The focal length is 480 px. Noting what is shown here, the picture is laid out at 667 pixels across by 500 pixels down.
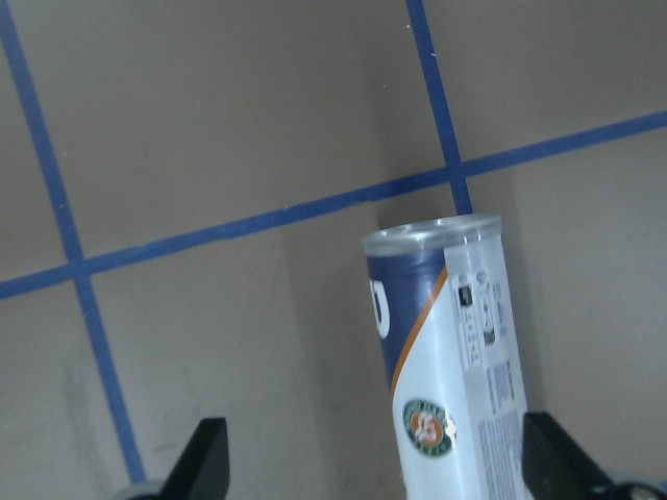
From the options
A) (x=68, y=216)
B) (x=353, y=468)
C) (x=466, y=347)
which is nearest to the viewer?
(x=466, y=347)

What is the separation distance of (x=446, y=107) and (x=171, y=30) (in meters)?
0.168

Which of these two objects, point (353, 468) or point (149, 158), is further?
point (353, 468)

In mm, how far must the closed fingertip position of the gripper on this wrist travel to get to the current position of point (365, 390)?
146

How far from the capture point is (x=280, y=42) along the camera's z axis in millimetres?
284

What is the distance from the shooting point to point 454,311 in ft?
0.758

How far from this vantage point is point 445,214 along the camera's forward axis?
11.74 inches

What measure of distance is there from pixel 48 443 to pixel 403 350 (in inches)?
8.81

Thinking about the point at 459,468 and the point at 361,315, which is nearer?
the point at 459,468

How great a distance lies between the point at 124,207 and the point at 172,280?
0.168 ft

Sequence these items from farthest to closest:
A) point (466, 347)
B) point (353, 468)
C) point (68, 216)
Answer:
point (353, 468), point (68, 216), point (466, 347)

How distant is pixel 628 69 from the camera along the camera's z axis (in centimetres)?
29.8

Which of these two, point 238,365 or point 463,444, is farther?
point 238,365

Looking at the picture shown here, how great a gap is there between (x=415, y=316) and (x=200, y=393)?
0.146 metres

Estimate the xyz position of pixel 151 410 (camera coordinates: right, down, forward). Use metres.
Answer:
(-0.112, 0.097, 0.295)

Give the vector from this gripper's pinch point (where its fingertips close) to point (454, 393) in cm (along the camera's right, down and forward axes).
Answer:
(4.6, 1.1, 7.5)

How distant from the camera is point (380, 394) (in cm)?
30.4

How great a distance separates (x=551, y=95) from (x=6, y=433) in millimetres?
390

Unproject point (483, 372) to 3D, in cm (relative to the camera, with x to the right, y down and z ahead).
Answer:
(7.2, 5.8, 23.4)

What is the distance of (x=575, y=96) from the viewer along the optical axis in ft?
0.976

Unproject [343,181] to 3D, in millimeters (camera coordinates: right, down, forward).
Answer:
(5, -42, 293)

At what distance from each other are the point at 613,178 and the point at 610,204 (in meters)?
0.016

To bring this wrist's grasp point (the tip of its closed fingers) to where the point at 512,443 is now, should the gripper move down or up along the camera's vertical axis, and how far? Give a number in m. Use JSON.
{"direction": "down", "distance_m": 0.037}

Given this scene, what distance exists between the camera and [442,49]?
29.0 cm

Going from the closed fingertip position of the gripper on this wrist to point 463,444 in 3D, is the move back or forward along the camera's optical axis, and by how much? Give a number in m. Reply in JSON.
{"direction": "forward", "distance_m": 0.076}

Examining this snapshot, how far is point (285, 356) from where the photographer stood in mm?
298

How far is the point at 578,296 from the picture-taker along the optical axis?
1.008 feet
